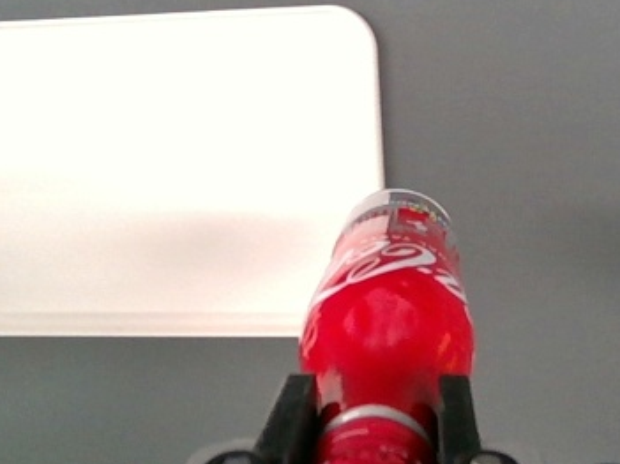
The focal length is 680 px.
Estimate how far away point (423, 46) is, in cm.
52.1
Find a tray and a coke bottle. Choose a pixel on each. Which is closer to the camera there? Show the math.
Tray: at (105, 161), depth ≈ 55.6 cm
Coke bottle: at (382, 327), depth ≈ 18.2 cm
Comparison: 18.2 < 55.6
Answer: coke bottle
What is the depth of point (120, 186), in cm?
55.9
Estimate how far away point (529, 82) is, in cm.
52.2
